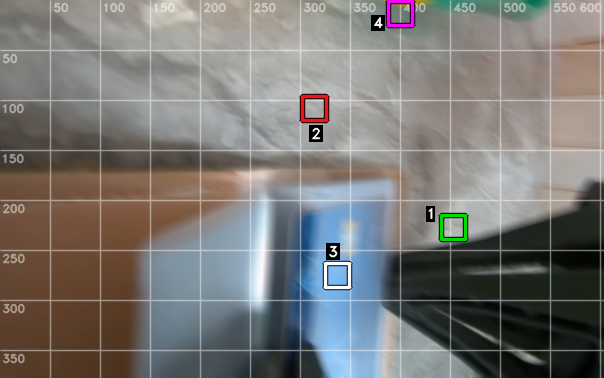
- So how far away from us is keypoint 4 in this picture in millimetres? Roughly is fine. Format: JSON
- {"answer_mm": 139}
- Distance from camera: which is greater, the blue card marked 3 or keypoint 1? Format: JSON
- {"answer": "keypoint 1"}
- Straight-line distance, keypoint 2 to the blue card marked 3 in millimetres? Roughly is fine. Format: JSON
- {"answer_mm": 52}
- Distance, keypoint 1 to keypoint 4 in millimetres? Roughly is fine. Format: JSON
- {"answer_mm": 138}
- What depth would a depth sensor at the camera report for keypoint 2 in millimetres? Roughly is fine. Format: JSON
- {"answer_mm": 109}
